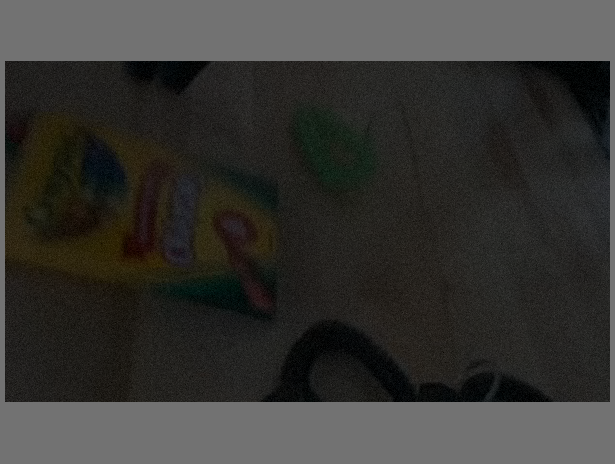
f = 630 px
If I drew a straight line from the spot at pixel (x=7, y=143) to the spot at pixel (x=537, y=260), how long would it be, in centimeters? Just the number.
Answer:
25.7
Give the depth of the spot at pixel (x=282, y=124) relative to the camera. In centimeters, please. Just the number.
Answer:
32.3
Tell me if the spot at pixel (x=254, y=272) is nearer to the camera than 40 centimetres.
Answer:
Yes.
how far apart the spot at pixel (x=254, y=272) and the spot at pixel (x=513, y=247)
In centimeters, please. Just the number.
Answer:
16.2
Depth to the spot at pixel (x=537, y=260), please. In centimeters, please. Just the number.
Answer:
33.3
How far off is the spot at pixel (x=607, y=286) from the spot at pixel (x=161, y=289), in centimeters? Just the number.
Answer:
24.9
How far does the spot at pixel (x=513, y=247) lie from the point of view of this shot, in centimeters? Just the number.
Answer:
33.4
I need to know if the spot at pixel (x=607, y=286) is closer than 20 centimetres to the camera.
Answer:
No.
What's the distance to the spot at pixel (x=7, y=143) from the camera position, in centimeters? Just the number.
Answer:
24.1
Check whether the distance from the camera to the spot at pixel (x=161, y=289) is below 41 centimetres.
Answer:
Yes.
